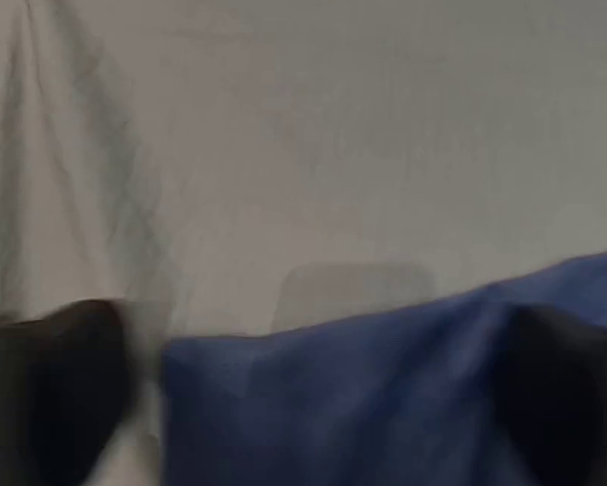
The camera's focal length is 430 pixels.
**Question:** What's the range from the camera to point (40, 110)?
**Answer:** approximately 19.4 cm

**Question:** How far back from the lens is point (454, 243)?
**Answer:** approximately 13.1 cm

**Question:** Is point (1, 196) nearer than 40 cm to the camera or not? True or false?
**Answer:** true

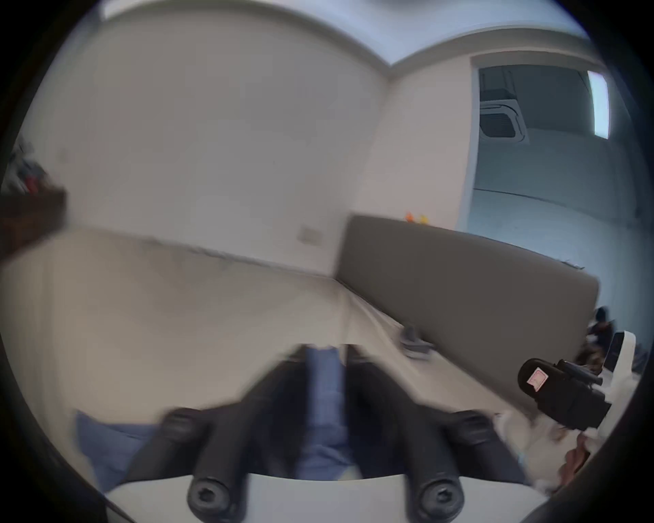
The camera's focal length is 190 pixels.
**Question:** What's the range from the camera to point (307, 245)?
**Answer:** approximately 136.7 cm

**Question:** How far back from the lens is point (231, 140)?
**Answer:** approximately 93.9 cm

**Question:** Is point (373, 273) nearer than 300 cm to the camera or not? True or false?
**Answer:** true

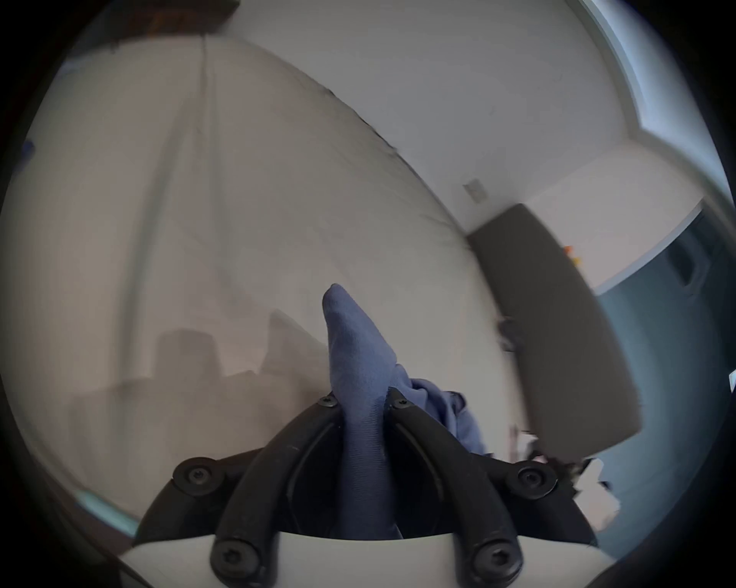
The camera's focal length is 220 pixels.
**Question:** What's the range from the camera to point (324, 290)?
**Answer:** approximately 25.0 cm

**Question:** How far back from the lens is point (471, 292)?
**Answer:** approximately 74.5 cm

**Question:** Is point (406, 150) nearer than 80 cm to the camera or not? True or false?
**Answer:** false

